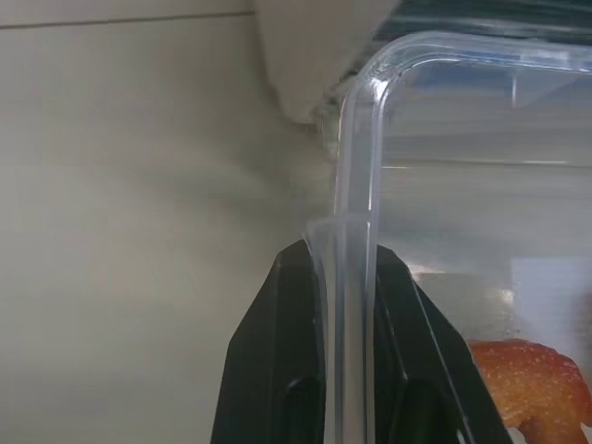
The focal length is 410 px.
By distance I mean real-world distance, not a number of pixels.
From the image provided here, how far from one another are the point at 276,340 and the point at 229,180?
12.6cm

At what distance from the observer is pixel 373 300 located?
73mm

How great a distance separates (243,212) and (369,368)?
11.7cm

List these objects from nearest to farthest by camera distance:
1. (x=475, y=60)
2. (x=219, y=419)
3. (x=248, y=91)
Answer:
1. (x=219, y=419)
2. (x=475, y=60)
3. (x=248, y=91)

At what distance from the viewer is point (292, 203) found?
183 mm

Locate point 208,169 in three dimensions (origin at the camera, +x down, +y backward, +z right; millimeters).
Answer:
(-23, -180, -38)

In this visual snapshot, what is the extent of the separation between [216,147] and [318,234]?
4.36 inches

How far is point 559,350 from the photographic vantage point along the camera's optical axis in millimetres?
133

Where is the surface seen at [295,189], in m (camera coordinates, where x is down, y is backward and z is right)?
(-0.015, -0.185, 0.000)

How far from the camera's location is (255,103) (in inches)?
7.43

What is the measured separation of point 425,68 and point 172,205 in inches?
4.62

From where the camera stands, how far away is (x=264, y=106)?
0.620 feet

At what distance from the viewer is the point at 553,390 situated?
0.115 m

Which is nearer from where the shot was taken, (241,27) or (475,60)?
(475,60)

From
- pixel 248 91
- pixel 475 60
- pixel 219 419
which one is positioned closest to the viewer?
pixel 219 419

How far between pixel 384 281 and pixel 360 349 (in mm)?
13

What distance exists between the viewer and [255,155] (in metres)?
0.185

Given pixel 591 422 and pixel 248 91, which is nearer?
pixel 591 422

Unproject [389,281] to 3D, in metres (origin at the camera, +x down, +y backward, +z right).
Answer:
(0.011, -0.073, 0.017)

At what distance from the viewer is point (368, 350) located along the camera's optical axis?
73 mm

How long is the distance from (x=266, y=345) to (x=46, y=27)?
19.0 centimetres

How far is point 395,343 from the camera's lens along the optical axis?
0.064m
